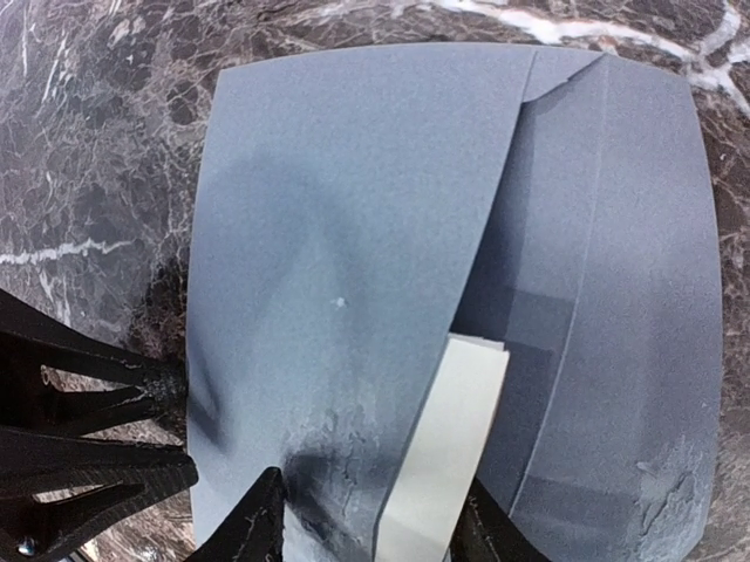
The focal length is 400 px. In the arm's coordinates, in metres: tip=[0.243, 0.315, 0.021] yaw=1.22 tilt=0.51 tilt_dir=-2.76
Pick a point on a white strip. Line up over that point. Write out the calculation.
White strip: pixel (423, 508)
Where the gripper would land: (365, 485)
Gap right in the image ≈ 0.017 m
Gap up in the image ≈ 0.001 m
Image right, in the arm's axes = (cos(yaw), sin(yaw)) = (cos(1.22), sin(1.22)) = (0.344, 0.939)
Image up, in the arm's axes = (-sin(yaw), cos(yaw)) = (-0.939, 0.344)
Move = gap right · image right + gap up · image up = 0.017 · (0.344, 0.939) + 0.001 · (-0.939, 0.344) = (0.005, 0.016) m
Goal = tip + move = (0.243, 0.315) + (0.005, 0.016) = (0.248, 0.331) m
Distance to move = √(0.005² + 0.016²) = 0.017 m
Lined up before moving (within 0.02 m)? 0.017 < 0.02, so yes
